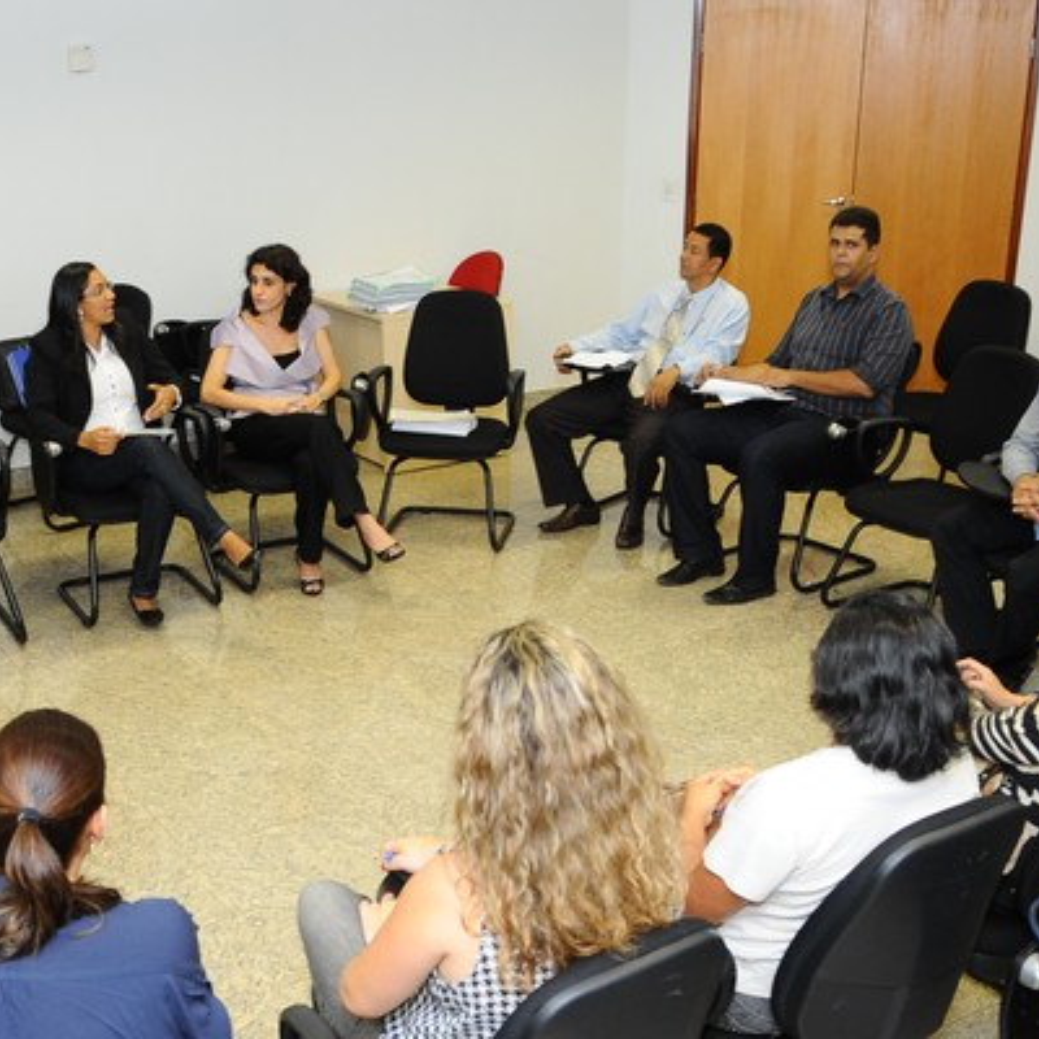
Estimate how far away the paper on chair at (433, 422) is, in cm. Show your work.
Edges: (387, 420), (478, 423)
True size ≈ 33.1 cm
Size in the image = √((478 − 387)² + (423 − 420)²) = 91 px
Focal length ≈ 1400 px
Depth = focal length × true size / size in the image = 1400 × 33.1 / 91 = 509.2 cm
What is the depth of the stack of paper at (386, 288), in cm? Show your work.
Edges: (347, 298), (434, 281)
True size ≈ 38.4 cm
Size in the image = √((434 − 347)² + (298 − 281)²) = 89 px
Depth = focal length × true size / size in the image = 1400 × 38.4 / 89 = 604.0 cm
